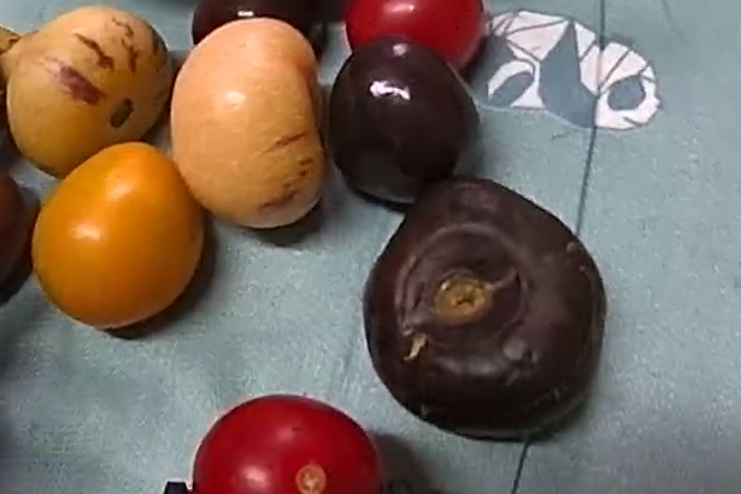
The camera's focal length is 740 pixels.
Query: If a robot told to pick up whichever of the dark purple fruit near (398, 104) or the bright red tomato near (284, 474) is on the left grabbed the wrong one, which did it grab?
Options: the dark purple fruit | the bright red tomato
Result: the dark purple fruit
Query: Where should a text box go to avoid covering the pale yellow fruit near (243, 119), left or right?
Options: left | right
Result: right
Query: Want the pale yellow fruit near (243, 119) farther from the image centre? Push it from which side, right or left?
Options: right | left
Result: right
Query: If I tell someone standing where the camera is to look left of the dark purple fruit near (398, 104) to find the bright red tomato near (284, 474), is that correct advice?
Options: no | yes
Result: yes
